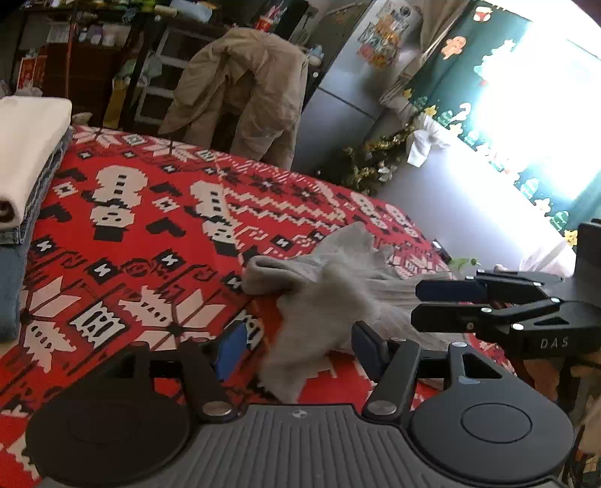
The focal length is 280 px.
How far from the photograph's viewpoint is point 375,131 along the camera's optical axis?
1.657 metres

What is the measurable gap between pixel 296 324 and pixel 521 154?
121.0 cm

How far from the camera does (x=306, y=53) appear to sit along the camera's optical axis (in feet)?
4.200

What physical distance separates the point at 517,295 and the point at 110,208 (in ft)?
1.260

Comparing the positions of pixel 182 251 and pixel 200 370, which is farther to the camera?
pixel 182 251

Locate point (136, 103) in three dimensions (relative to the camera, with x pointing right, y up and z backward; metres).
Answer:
(-1.039, 1.001, -1.322)

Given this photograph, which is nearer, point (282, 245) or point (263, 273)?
point (263, 273)

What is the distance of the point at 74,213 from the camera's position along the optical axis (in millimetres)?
210

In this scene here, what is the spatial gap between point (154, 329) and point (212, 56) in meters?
1.000

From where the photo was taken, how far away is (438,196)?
52.71 inches

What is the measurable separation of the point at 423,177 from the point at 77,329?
63.73 inches

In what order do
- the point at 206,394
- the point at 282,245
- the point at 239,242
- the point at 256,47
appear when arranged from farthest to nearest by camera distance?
the point at 256,47
the point at 282,245
the point at 239,242
the point at 206,394

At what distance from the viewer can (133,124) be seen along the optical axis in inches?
53.17

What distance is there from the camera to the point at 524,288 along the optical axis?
0.159 meters

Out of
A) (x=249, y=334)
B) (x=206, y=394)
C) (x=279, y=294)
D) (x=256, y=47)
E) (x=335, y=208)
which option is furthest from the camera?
(x=256, y=47)

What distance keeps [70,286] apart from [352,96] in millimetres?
1722

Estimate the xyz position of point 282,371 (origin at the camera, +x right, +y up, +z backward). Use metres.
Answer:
(-0.014, -0.090, -0.214)

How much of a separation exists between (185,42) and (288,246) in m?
1.690

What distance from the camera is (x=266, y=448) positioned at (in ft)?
0.147

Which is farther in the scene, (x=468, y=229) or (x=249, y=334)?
(x=468, y=229)

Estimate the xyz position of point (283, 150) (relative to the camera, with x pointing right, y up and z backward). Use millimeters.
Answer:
(-73, 484, -1149)

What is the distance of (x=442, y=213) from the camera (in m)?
1.316

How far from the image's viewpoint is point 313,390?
0.727 feet
